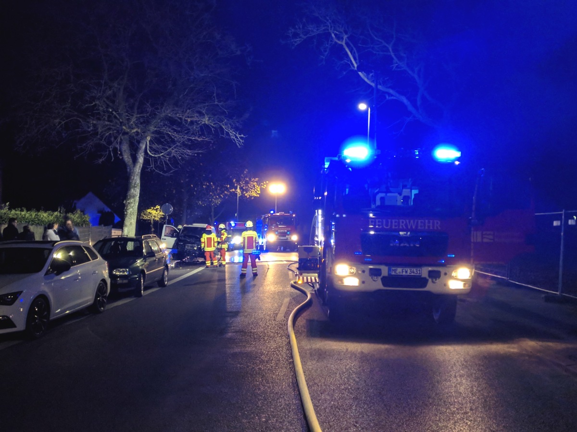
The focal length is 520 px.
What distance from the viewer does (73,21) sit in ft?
63.4

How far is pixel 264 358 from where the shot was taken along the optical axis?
22.1ft

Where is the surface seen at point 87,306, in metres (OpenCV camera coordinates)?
(-3.77, 1.70, 9.70)

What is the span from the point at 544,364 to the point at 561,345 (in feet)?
3.94

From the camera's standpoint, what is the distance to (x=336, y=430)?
14.5 ft

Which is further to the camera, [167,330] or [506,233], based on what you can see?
[506,233]

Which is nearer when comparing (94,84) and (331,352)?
(331,352)

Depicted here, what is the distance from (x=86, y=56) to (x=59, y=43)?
1.05 metres

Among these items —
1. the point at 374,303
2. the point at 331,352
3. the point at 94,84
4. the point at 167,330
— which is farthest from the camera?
the point at 94,84

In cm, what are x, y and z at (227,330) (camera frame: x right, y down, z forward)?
(-99, 188, 845)

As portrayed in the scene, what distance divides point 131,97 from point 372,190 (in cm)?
1642

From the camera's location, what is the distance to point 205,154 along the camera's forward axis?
34969mm

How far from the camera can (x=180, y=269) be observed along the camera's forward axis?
20.5m

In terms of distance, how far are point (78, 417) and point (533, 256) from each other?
2002 cm

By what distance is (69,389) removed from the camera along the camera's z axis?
5418 mm

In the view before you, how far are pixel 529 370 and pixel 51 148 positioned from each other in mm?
30033

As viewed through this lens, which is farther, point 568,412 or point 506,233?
point 506,233

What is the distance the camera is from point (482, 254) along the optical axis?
17.0 metres

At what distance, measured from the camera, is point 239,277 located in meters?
16.5

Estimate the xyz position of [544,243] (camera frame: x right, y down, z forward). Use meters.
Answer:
(10.89, 1.16, 21.98)

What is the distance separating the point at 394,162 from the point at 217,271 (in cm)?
1099

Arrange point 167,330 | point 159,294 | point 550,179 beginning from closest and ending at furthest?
point 167,330, point 159,294, point 550,179

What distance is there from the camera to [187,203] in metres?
40.7
